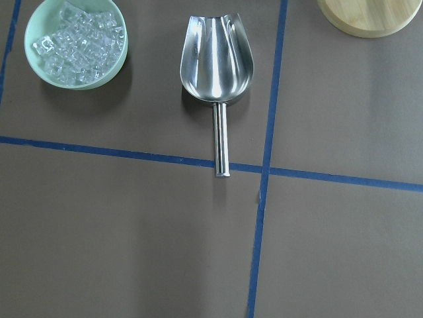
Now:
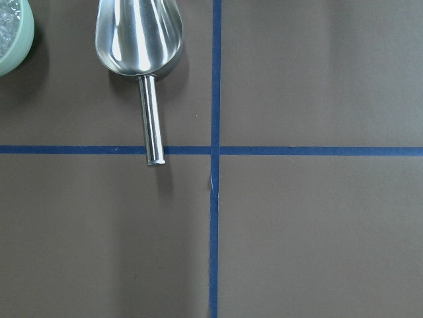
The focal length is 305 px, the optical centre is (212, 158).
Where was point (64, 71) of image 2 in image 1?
[144, 90]
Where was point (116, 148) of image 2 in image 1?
[181, 158]
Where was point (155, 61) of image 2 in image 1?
[227, 91]
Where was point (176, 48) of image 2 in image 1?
[245, 82]
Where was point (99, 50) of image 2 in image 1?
[182, 77]
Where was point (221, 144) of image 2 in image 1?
[271, 165]
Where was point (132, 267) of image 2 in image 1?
[183, 263]
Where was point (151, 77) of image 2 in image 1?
[223, 104]
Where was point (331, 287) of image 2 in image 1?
[355, 300]
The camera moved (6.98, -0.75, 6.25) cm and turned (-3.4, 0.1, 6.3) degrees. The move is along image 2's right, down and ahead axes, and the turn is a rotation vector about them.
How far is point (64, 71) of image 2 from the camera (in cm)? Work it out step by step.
Same point in image 1: (144, 90)
Lens distortion: small
Without the rotation = (144, 90) rotated by (3.4, -0.1, -6.3) degrees = (134, 79)
Parallax in x = 134 - 64 = 70 px
Pixels from centre = 134 - 212 = -78 px
Depth = (focal length · move right - pixels from centre · move ahead) / parallax = (305 · 6.98 - (-78) · 6.25) / 70 = (2128.9 - (-487.5)) / 70 = 2616.4 / 70 = 37.4 cm
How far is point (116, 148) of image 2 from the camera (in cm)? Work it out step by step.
Same point in image 1: (181, 158)
Lens distortion: small
Without the rotation = (181, 158) rotated by (3.4, -0.1, -6.3) degrees = (180, 143)
Parallax in x = 180 - 116 = 64 px
Pixels from centre = 180 - 212 = -32 px
Depth = (focal length · move right - pixels from centre · move ahead) / parallax = (305 · 6.98 - (-32) · 6.25) / 64 = (2128.9 - (-200)) / 64 = 2328.9 / 64 = 36.4 cm
